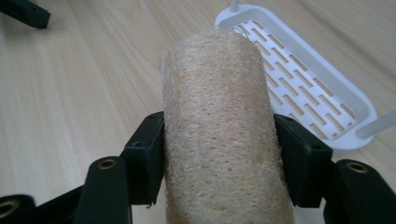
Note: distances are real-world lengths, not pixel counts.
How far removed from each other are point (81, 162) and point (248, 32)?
193mm

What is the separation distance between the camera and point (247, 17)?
213 mm

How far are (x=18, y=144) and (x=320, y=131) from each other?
9.24 inches

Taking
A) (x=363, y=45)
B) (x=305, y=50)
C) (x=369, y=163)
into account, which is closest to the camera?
(x=369, y=163)

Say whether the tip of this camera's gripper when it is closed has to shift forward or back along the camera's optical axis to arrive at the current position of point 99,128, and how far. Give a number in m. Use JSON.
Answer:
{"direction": "forward", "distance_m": 0.048}

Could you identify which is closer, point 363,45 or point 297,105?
point 297,105

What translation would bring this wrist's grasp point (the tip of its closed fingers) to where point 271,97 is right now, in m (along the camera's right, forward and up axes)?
(0.054, 0.062, 0.019)

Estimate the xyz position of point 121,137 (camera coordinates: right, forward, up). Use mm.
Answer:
(-59, 157, -20)

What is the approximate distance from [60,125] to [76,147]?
0.025m

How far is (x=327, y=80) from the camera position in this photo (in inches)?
6.96

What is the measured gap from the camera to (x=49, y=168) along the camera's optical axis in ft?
0.478

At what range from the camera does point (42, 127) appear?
160 millimetres

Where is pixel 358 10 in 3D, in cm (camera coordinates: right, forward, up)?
(18.5, 23.1, 11.6)

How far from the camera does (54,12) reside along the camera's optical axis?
225mm

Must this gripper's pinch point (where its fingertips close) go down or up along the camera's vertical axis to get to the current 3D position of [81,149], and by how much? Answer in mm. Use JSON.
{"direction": "down", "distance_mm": 22}

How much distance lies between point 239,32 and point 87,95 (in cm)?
15.9

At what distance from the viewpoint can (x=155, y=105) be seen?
0.559 feet

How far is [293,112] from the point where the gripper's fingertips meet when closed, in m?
0.089

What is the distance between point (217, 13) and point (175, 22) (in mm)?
47

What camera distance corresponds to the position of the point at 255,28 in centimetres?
21.2

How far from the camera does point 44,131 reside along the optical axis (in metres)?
0.159

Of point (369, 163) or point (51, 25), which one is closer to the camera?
point (369, 163)

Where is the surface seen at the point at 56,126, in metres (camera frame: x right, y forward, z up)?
(-0.113, 0.161, -0.012)

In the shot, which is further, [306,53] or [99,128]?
[306,53]

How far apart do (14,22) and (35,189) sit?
0.622 ft

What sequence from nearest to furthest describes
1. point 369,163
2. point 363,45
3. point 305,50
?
point 369,163, point 305,50, point 363,45

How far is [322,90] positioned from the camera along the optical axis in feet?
0.582
